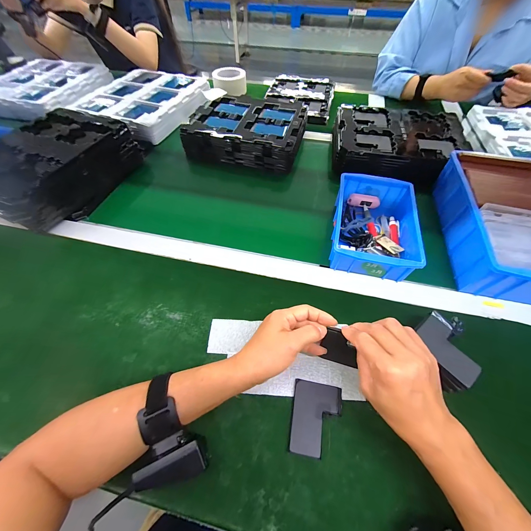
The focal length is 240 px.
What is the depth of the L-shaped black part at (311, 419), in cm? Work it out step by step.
Opposite edges: (320, 383), (309, 456)
Actual size ≈ 9.1 cm
Size in pixels = √((320 - 309)² + (456 - 383)²) = 74 px
Depth = focal length × actual size / size in pixels = 240 × 9.1 / 74 = 29.5 cm
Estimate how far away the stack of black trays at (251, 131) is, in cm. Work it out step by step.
Opposite edges: (181, 126), (301, 144)
Actual size ≈ 31.4 cm
Size in pixels = √((301 - 181)² + (144 - 126)²) = 121 px
Depth = focal length × actual size / size in pixels = 240 × 31.4 / 121 = 62.3 cm
